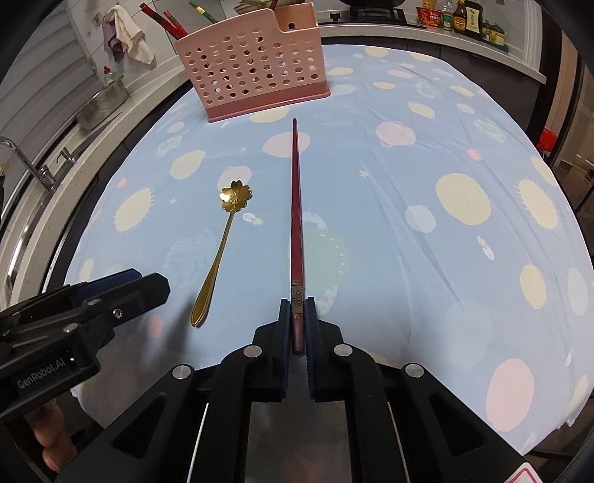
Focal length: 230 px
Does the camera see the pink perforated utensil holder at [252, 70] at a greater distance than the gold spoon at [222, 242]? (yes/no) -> yes
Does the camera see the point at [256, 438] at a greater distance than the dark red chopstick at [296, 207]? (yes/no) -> no
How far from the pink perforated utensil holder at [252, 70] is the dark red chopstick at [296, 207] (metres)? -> 0.217
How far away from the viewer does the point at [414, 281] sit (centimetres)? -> 12.6
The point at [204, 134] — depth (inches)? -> 10.6
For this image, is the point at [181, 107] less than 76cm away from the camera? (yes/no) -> yes
